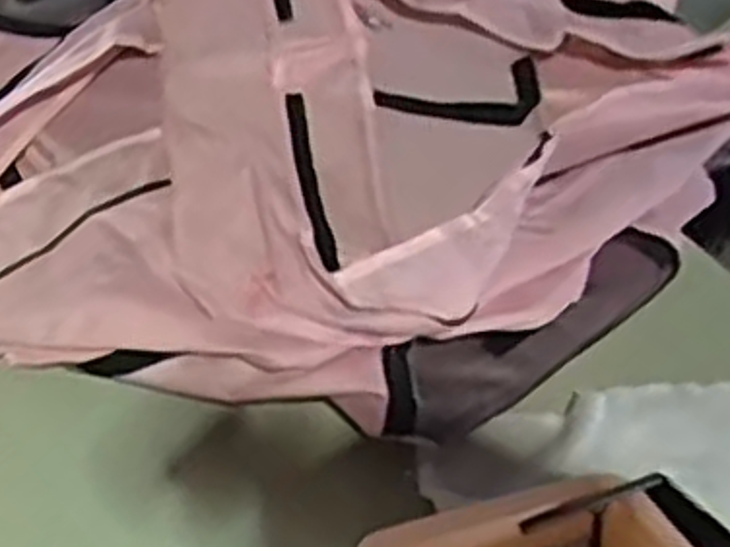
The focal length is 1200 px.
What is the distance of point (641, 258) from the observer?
1016mm

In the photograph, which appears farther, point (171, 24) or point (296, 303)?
point (171, 24)

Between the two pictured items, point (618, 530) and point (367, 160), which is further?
point (367, 160)

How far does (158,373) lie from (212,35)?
33.5 centimetres

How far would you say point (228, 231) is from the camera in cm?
94.3

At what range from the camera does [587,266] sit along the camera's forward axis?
0.96 meters

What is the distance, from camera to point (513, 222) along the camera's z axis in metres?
0.94

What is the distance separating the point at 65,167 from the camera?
38.62 inches

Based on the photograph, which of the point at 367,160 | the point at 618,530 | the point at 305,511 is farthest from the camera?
the point at 367,160

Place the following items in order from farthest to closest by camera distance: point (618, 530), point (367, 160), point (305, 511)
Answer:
point (367, 160) > point (305, 511) > point (618, 530)

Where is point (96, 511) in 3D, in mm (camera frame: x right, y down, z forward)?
(-195, 174, 854)

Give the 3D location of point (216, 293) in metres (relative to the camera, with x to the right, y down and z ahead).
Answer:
(-0.113, 0.016, 0.910)

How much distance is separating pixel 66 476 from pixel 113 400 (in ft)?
0.24

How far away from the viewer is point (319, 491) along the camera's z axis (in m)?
0.92

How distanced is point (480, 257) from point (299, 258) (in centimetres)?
13.2

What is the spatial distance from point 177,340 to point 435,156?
0.35 metres

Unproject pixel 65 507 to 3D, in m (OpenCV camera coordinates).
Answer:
(-0.217, 0.170, 0.848)

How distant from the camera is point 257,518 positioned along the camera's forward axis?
2.940 ft

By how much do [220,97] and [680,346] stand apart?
0.44 meters

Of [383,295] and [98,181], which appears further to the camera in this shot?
[98,181]

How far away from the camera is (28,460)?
2.815ft

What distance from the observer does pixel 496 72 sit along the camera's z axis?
109.1cm

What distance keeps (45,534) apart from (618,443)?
46.3cm
